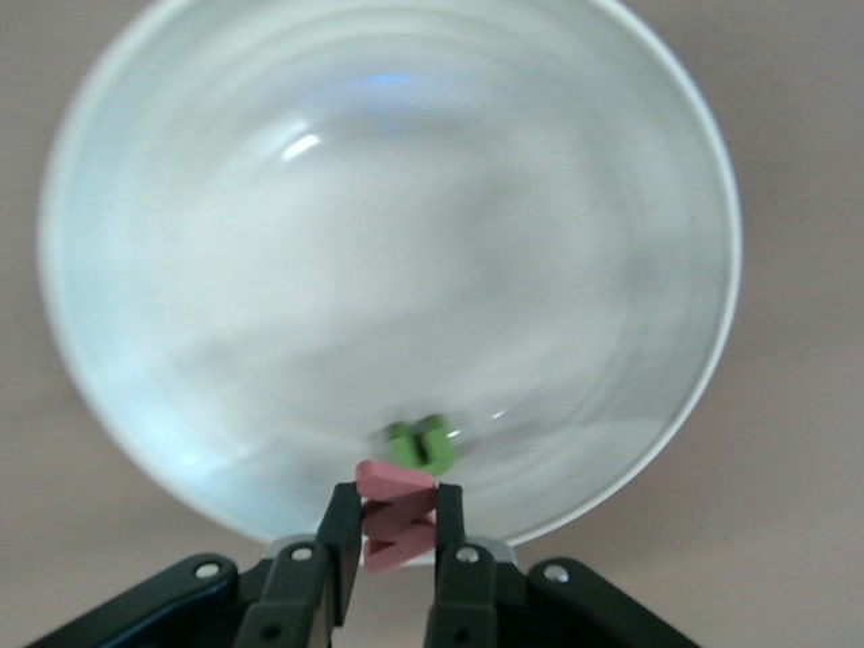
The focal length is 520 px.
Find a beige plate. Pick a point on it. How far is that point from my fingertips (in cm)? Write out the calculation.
Where the fingertips would meet: pixel (401, 516), depth ≈ 16.4 cm
Beige plate: pixel (203, 270), depth ≈ 16.5 cm
Ahead = object depth - fingertip depth = 16.5 - 16.4 = 0.1 cm
Right of the fingertips ≈ -6.3 cm
Down from the fingertips ≈ -7.7 cm
Straight-line distance = √(ahead² + right² + down²) = √(0.1² + (-6.3)² + (-7.7)²) = 9.9 cm
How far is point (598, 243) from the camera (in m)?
0.166
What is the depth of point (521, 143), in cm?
15.2
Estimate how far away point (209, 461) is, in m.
0.186
